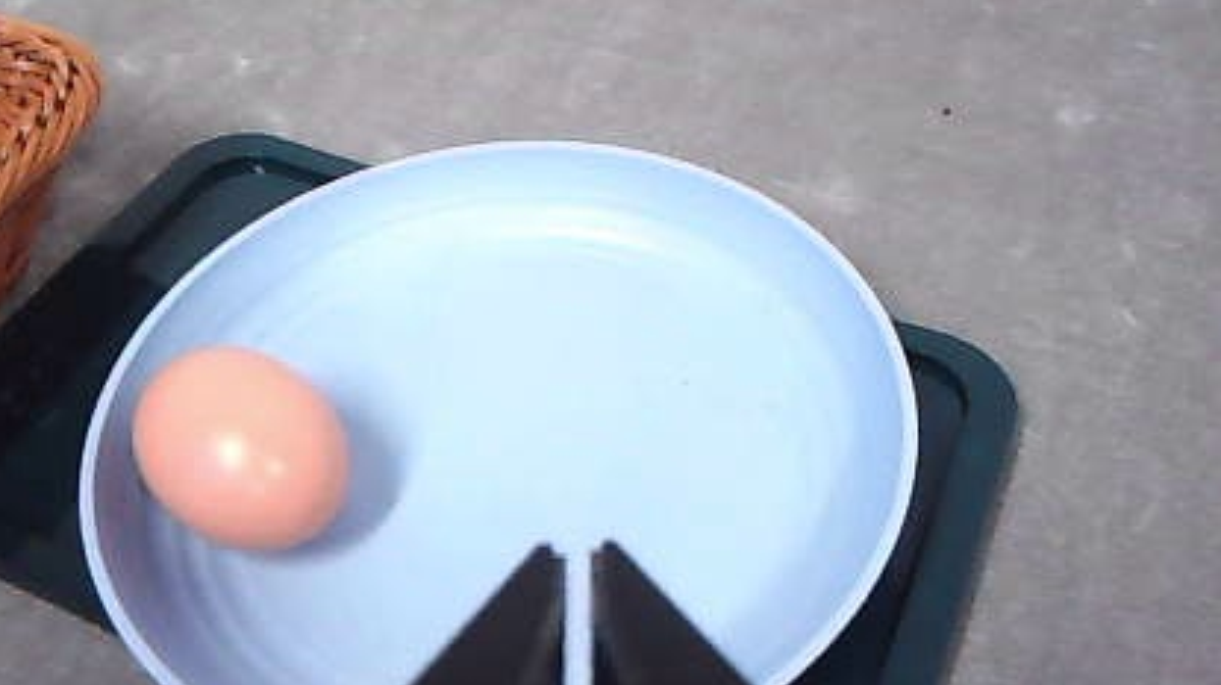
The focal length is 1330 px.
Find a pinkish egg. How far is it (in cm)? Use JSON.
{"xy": [242, 457], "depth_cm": 29.6}
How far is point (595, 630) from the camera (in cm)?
10.7
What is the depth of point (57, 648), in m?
0.317
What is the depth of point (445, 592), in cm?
31.5
